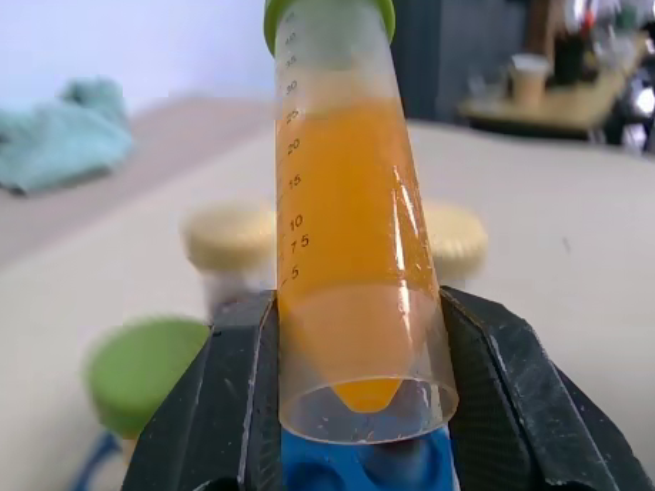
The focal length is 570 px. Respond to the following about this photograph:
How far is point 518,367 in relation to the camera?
2.80 inches

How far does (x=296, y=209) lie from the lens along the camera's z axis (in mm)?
105

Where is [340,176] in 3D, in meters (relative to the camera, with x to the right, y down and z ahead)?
(0.002, -0.013, 0.104)

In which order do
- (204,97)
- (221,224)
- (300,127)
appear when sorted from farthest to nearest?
(204,97), (221,224), (300,127)

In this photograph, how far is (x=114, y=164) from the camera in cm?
57.2

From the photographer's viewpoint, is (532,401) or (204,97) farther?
(204,97)

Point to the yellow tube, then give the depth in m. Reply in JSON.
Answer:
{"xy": [341, 221], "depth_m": 0.099}

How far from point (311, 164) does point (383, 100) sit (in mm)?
22

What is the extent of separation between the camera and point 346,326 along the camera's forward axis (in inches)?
3.41

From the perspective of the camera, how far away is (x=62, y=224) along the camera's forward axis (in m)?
0.47

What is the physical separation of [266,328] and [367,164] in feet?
0.12

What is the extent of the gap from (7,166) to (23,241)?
0.13 metres

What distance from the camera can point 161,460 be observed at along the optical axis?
0.06 meters

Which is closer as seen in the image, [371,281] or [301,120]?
[371,281]

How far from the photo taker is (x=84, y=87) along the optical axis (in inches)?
24.71

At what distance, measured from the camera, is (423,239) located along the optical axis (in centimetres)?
10.3

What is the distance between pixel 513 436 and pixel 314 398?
0.114ft

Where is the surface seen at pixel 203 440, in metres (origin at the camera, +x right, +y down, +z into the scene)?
(-0.014, 0.022, 0.061)
